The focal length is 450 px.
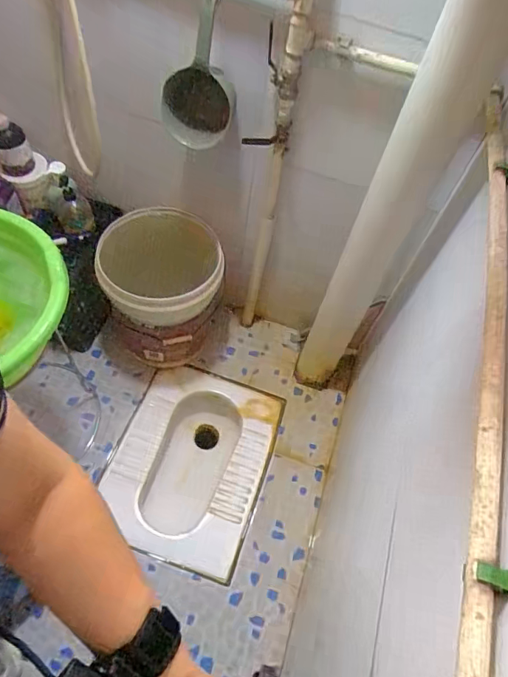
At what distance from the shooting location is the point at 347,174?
108.2 cm

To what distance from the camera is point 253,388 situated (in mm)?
1398

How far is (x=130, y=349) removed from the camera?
135.4cm

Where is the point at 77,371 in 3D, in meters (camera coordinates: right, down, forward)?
(-0.524, 0.098, 1.333)

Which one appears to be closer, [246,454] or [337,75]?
[337,75]

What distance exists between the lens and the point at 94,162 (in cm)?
113.4

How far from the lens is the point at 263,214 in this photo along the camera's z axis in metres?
1.29

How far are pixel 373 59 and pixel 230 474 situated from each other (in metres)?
1.01

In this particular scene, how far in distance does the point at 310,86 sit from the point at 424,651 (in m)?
1.22

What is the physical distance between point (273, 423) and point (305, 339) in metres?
0.31

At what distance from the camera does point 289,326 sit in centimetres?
149.2

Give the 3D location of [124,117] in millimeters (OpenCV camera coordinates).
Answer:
(-319, -544, 1114)

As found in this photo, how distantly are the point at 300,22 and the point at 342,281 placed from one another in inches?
28.83

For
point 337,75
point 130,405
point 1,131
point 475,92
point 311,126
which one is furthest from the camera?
point 130,405

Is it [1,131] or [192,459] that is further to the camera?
[192,459]

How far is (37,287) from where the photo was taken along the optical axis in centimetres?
82.2

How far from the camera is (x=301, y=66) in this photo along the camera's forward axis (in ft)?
2.75

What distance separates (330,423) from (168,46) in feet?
3.40

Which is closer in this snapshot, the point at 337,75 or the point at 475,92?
the point at 475,92

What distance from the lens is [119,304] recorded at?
113.1 centimetres

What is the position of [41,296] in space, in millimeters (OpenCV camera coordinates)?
(-385, -76, 817)

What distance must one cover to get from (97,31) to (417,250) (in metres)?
0.90

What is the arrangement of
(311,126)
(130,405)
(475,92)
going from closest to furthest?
1. (475,92)
2. (311,126)
3. (130,405)
